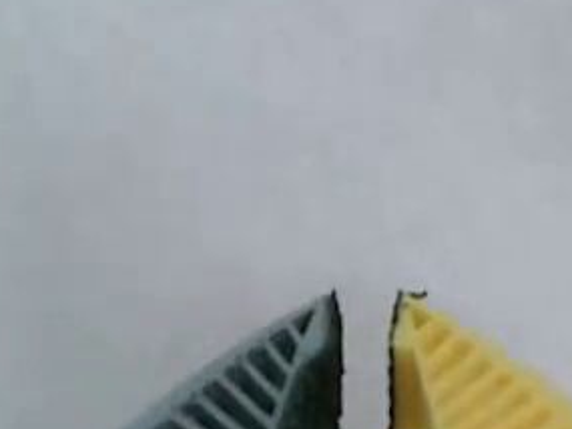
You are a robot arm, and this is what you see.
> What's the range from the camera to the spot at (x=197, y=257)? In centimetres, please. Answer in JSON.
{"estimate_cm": 20.8}
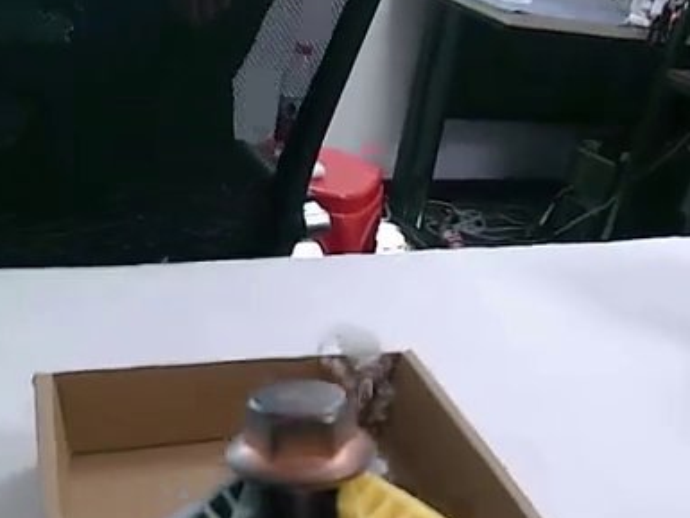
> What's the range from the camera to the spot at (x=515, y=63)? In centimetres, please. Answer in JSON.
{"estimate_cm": 226.0}
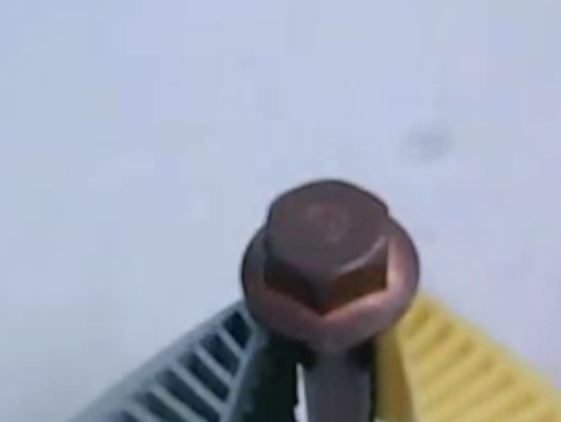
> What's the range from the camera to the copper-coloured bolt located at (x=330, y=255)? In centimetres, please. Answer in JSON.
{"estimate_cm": 11.1}
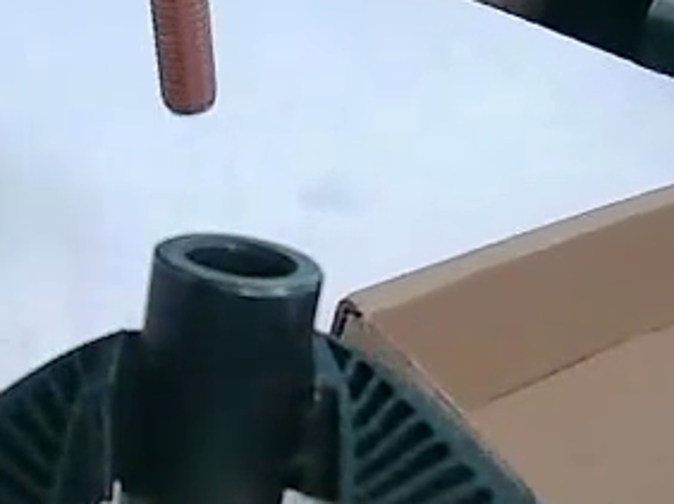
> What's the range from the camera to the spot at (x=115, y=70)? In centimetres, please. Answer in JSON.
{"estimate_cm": 39.4}
